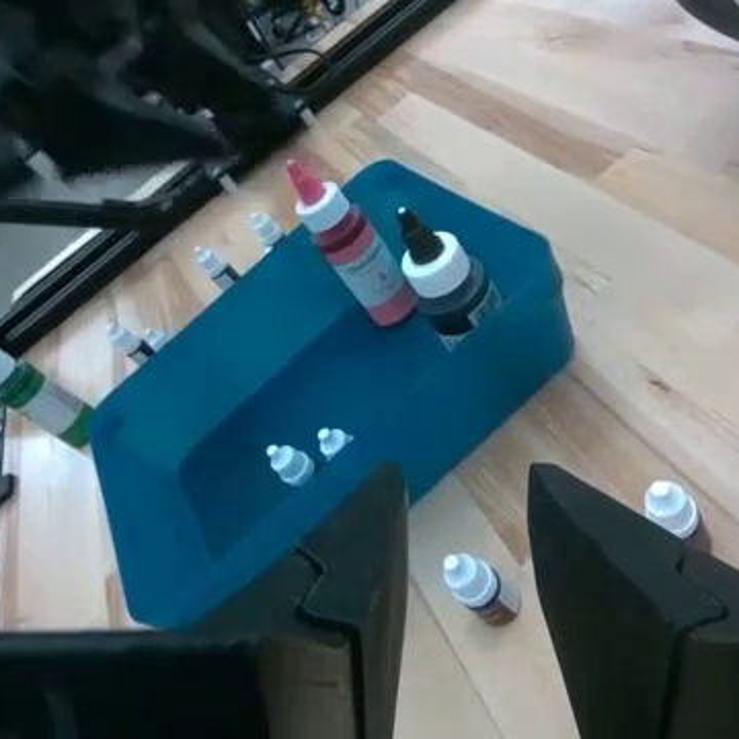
Stretching a string straight from the camera to each, which of the pink-tipped red bottle at pixel column 354, row 249 or the tiny bottle at pixel column 487, row 594 needs less string? Answer: the tiny bottle
If a robot cleared objects in order of distance from the camera, farthest first, would the tiny bottle at pixel column 487, row 594 be cleared before the pink-tipped red bottle at pixel column 354, row 249? Answer: no
Which of the tiny bottle at pixel column 487, row 594 or the red cap at pixel column 308, row 185 does not have the other one to its right, from the camera's view? Answer: the tiny bottle
In a coordinate system for this image where y increases upward, would the red cap at pixel column 308, row 185 get a higher y value than the tiny bottle at pixel column 487, row 594? Answer: yes
To guide a person at the camera from the tiny bottle at pixel column 487, row 594 to the pink-tipped red bottle at pixel column 354, row 249, do I say go right or left? Answer: left
